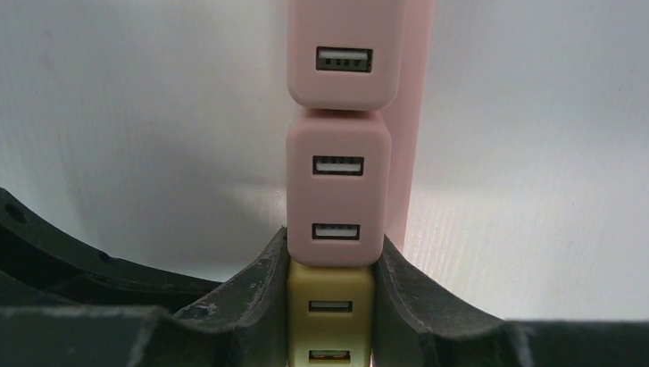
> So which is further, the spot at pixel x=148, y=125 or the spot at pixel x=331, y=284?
The spot at pixel x=148, y=125.
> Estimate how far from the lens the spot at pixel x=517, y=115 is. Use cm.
About 15.8 cm.
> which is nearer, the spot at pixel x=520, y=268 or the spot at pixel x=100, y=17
The spot at pixel x=100, y=17.
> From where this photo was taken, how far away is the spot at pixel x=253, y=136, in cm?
About 15.9 cm.
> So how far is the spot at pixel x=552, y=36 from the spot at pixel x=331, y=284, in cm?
About 13.1 cm.
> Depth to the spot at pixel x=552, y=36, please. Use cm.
About 14.7 cm.
